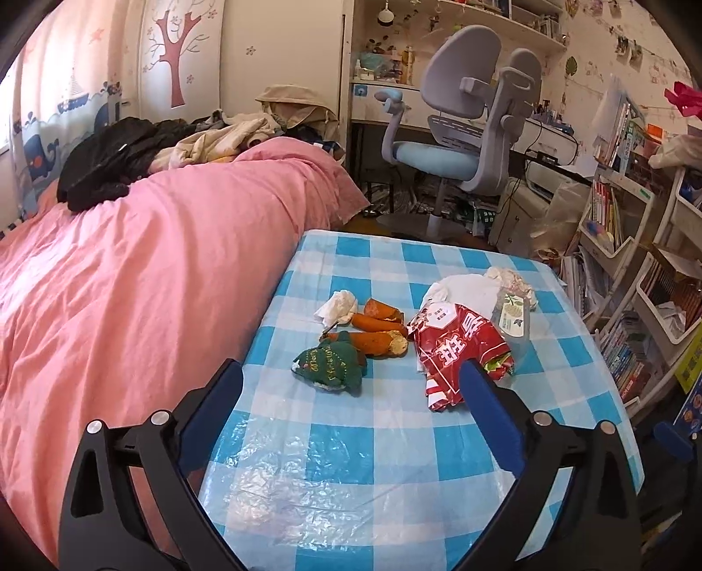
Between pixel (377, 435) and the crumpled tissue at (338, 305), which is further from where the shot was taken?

the crumpled tissue at (338, 305)

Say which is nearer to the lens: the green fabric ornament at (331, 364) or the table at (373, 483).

the table

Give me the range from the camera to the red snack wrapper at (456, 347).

25.6 centimeters

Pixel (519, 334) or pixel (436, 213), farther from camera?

pixel (436, 213)

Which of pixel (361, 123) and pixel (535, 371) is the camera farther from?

pixel (361, 123)

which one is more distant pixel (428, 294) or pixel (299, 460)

pixel (428, 294)

